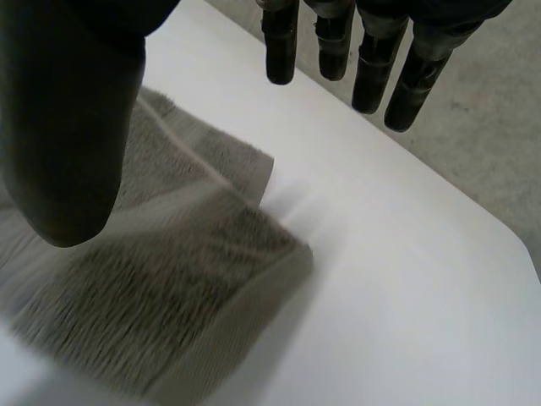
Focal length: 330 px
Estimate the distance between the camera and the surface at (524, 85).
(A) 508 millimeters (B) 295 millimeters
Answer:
(A) 508 millimeters
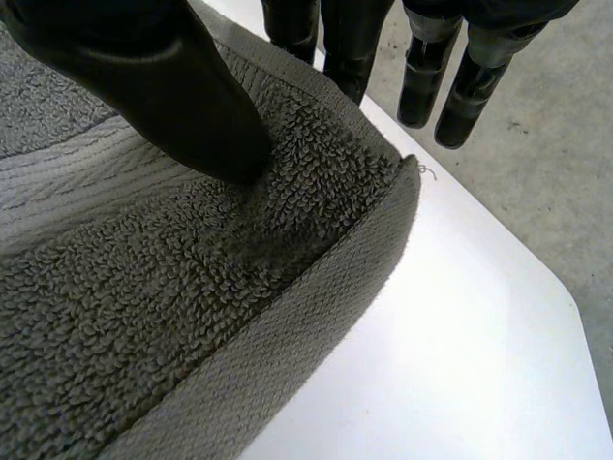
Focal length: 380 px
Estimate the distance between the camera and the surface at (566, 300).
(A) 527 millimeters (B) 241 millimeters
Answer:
(A) 527 millimeters
